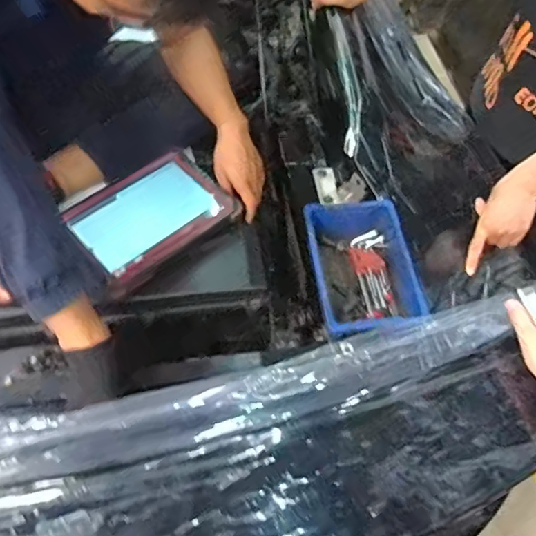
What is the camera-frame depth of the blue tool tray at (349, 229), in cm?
87.3
